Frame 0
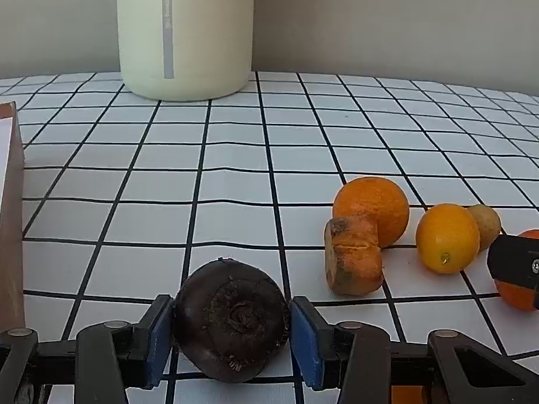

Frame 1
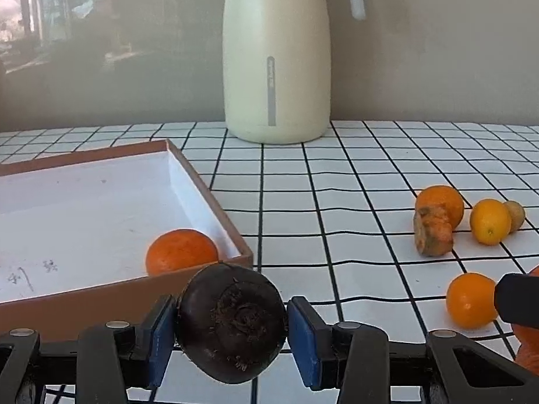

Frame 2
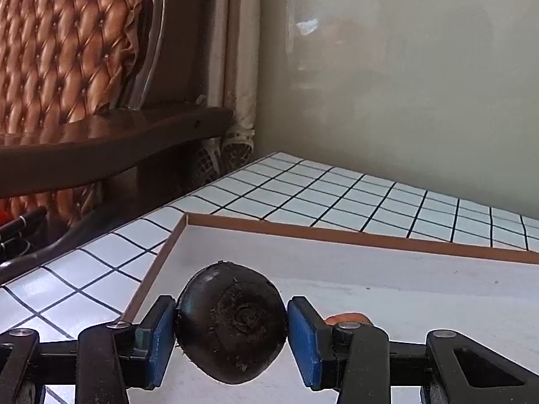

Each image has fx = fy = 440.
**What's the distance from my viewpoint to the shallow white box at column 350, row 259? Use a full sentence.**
Measured from the camera, the shallow white box at column 350, row 259 is 32.6 cm away.

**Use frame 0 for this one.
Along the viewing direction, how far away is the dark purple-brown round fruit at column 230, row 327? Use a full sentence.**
The distance between the lens and the dark purple-brown round fruit at column 230, row 327 is 13.5 cm.

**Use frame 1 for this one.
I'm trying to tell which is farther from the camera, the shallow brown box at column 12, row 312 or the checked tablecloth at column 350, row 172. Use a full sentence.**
Looking at the shallow brown box at column 12, row 312 and the checked tablecloth at column 350, row 172, the one further back is the checked tablecloth.

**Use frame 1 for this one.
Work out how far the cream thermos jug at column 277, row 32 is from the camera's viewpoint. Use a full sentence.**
The cream thermos jug at column 277, row 32 sits 45.6 cm from the camera.

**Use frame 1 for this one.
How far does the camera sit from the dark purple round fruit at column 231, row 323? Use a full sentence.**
The dark purple round fruit at column 231, row 323 is at a depth of 13.4 cm.

